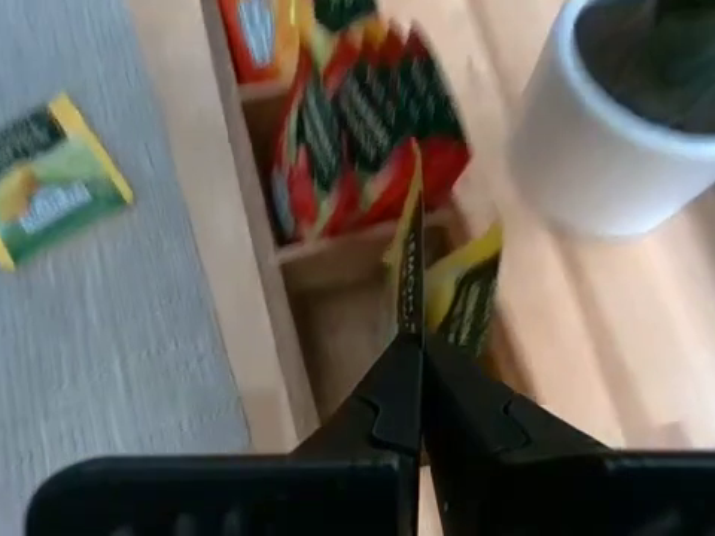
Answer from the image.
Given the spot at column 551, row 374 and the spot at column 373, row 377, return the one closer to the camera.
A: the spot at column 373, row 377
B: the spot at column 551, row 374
A

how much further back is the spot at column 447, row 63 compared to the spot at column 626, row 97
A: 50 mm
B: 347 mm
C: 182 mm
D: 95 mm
D

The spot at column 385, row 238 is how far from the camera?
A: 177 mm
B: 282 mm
A

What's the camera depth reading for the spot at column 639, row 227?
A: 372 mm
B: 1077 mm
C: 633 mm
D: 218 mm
D

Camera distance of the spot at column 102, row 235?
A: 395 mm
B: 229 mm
B

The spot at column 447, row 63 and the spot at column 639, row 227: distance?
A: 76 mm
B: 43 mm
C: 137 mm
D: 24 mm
C

